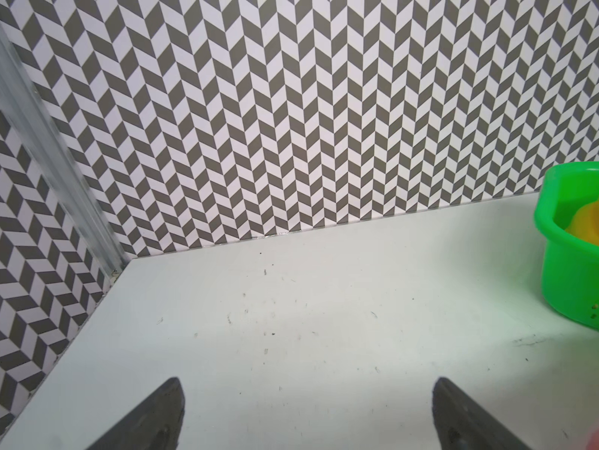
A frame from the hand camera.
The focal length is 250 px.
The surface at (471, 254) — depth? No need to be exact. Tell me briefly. Estimated at 376 millimetres.
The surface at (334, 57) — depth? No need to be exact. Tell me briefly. Estimated at 416 millimetres.
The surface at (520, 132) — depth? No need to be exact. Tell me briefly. Estimated at 494 millimetres.
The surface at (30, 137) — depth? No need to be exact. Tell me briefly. Estimated at 372 millimetres.
